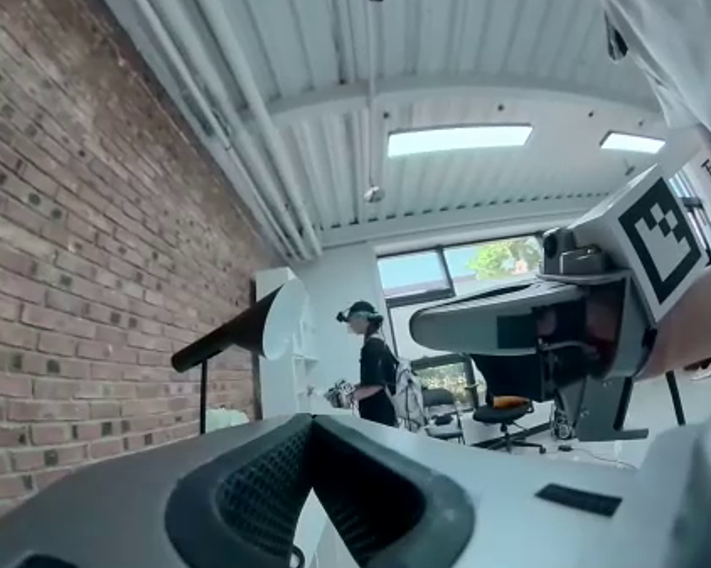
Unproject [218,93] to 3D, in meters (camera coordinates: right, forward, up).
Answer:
(-0.672, 1.024, 1.018)

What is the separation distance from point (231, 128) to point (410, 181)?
1.960m

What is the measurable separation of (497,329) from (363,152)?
240.4 centimetres

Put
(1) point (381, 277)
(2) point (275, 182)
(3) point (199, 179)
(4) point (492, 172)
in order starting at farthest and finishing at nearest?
1. (1) point (381, 277)
2. (4) point (492, 172)
3. (2) point (275, 182)
4. (3) point (199, 179)

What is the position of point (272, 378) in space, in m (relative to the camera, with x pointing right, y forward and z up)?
(-0.535, 1.547, -0.628)

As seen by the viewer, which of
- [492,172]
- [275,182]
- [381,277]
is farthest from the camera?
[381,277]

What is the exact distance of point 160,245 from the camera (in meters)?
0.864

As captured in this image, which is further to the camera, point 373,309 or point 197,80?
point 373,309

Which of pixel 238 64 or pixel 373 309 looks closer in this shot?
pixel 238 64

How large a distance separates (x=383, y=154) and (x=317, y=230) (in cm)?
134.6

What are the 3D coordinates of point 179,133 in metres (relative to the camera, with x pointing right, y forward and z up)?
(-0.915, 1.052, 0.835)

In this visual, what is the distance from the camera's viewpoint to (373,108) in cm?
153.8

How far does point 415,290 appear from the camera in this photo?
3382mm

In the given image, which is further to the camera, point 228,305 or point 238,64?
point 228,305

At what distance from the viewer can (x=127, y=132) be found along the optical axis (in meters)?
0.667

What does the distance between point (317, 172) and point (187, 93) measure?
1.362 metres

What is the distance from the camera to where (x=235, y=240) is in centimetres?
166.3

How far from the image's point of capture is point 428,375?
2.982m

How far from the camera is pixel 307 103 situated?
1485mm

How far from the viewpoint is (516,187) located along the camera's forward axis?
307.2 cm

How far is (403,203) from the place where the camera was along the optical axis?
3.077m

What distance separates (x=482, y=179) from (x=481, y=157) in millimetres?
416

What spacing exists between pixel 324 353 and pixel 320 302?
0.606 meters
